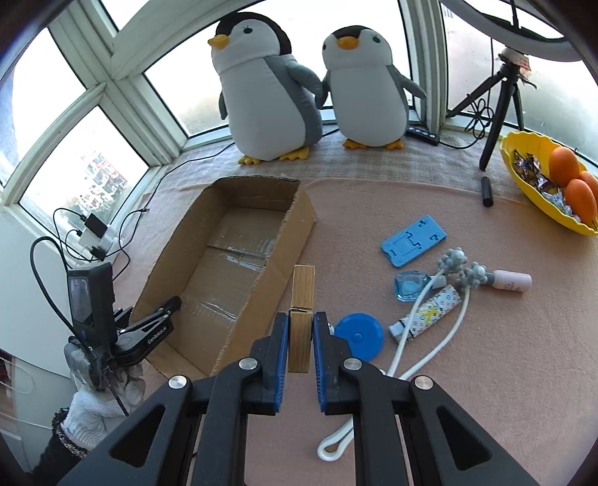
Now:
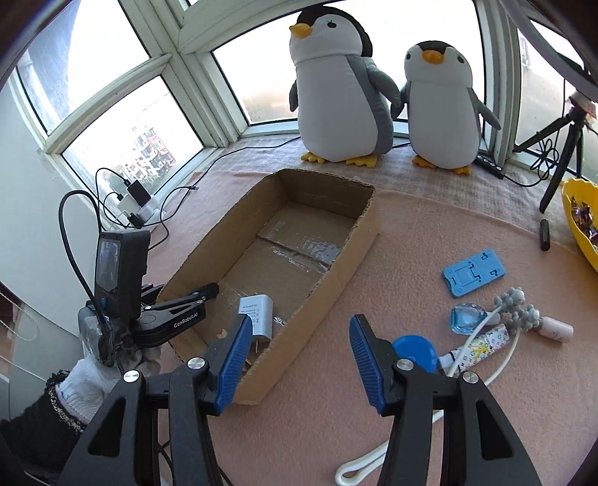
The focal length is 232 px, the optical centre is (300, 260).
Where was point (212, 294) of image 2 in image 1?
[176, 307]
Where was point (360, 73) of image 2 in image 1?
[279, 72]
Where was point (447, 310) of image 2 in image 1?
[391, 281]
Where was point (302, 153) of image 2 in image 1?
[239, 157]
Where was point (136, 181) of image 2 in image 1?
[92, 214]
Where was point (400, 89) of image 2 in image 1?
[321, 79]
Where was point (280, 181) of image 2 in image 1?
[219, 190]
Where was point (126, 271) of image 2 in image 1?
[96, 302]
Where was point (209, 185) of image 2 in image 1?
[158, 204]
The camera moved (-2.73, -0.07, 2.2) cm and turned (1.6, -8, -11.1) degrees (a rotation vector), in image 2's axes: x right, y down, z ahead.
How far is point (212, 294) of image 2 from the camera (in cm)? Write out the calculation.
In image 1: (176, 307)
Lens distortion: too large to triangulate
Depth ≈ 28.2 cm
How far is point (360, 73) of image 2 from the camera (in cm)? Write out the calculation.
In image 1: (279, 72)
Lens distortion: too large to triangulate
Depth ≈ 25.6 cm
